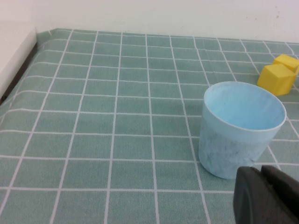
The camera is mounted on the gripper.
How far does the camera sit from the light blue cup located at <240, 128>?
25.2 centimetres
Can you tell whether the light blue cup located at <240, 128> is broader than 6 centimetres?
yes
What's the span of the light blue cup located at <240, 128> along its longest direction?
10.4 centimetres
